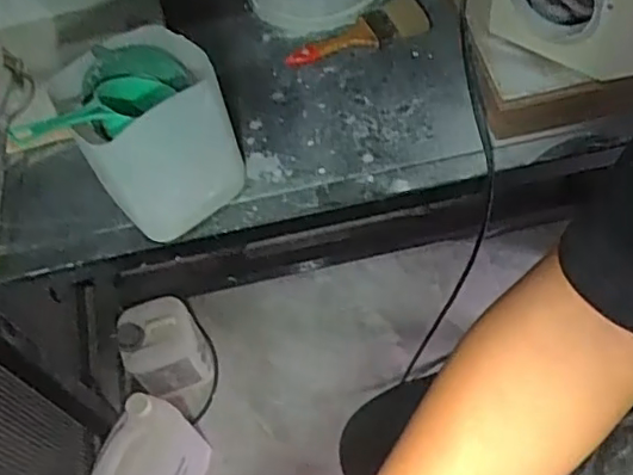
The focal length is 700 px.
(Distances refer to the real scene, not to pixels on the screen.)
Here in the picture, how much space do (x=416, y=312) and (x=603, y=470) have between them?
1150 millimetres

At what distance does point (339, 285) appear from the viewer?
151.8cm

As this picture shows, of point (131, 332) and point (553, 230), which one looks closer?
point (131, 332)

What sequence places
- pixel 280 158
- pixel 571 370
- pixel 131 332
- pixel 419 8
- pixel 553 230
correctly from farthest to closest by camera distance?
pixel 553 230 → pixel 131 332 → pixel 419 8 → pixel 280 158 → pixel 571 370

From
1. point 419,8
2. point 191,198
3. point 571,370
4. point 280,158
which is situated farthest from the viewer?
point 419,8

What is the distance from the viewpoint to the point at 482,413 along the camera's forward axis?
37.8 cm

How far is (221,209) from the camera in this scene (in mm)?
812

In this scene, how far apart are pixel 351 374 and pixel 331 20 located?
2.472ft

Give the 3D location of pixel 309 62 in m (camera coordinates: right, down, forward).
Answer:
(-0.009, -0.231, 0.933)

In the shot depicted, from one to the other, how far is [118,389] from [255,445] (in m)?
0.307

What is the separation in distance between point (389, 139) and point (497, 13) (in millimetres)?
191

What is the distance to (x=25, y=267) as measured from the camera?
0.808 m

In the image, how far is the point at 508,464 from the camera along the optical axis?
1.263ft

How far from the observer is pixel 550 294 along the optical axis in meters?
0.362

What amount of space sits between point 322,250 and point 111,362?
0.441 m

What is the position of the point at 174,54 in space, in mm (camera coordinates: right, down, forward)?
(-151, -195, 764)

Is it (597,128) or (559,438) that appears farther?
(597,128)

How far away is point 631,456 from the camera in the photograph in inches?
15.55

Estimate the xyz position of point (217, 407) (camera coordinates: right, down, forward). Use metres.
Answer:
(-0.203, 0.351, 1.447)

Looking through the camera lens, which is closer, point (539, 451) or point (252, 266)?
point (539, 451)

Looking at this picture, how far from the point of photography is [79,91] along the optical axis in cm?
74.2

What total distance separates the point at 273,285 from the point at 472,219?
1.450 feet

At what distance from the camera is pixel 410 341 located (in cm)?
148.8
